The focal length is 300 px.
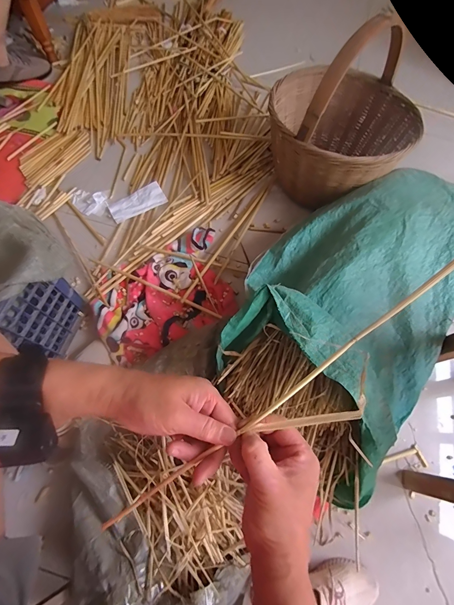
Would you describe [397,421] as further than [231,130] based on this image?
No

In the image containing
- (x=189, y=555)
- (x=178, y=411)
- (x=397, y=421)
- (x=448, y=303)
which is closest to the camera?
(x=178, y=411)

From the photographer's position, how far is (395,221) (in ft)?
2.284

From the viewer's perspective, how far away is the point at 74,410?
27.5 centimetres

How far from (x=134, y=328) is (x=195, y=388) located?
1.702 ft

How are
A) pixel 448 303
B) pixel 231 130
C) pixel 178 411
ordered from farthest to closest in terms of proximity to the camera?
pixel 231 130
pixel 448 303
pixel 178 411

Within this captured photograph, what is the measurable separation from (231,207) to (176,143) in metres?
0.326

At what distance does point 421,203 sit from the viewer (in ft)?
2.376

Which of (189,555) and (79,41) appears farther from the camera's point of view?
(79,41)

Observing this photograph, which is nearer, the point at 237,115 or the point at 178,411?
the point at 178,411

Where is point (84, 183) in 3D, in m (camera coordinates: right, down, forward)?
(-0.461, -0.387, 0.971)

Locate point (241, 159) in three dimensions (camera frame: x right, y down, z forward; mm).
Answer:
(51, -503, 1051)

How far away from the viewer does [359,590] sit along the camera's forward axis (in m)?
0.581

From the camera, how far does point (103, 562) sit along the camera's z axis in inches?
20.53

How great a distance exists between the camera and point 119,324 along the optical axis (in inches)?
29.10

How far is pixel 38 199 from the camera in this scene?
92.8cm

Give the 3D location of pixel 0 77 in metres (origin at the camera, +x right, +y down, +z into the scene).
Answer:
(-0.830, -0.827, 1.097)

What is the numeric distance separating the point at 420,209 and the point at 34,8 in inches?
57.50

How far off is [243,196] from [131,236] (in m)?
0.388

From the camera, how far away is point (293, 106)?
979 millimetres

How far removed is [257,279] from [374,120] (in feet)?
2.364

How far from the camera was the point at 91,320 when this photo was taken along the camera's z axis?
0.795 metres

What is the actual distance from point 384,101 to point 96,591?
4.510 feet
